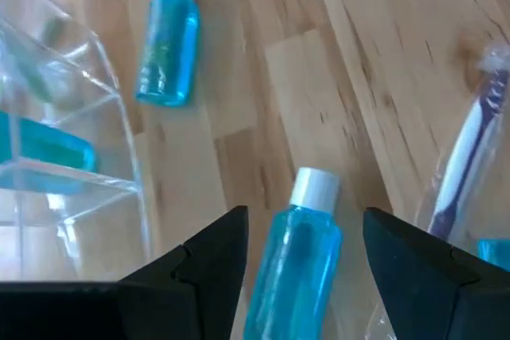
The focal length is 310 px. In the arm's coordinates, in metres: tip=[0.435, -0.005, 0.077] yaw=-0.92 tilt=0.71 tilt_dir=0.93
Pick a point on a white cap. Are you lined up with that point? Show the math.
White cap: pixel (315, 190)
Going straight down, the gripper lands at: (319, 239)
Error right in the picture: about -0.001 m
Error up in the picture: about 0.023 m
Picture right, in the arm's axes = (cos(yaw), sin(yaw)) = (cos(-0.92), sin(-0.92)) = (0.606, -0.796)
Picture up, in the arm's axes = (-sin(yaw), cos(yaw)) = (0.796, 0.606)
Move = error right * picture right + error up * picture up = -0.001 * (0.606, -0.796) + 0.023 * (0.796, 0.606) = (0.018, 0.015) m
Target = tip + move = (0.435, -0.005) + (0.018, 0.015) = (0.453, 0.010) m
Distance to move = sqrt(0.018^2 + 0.015^2) = 0.023 m
Lined up (within 0.02 m)? 0.023 >= 0.02, so no
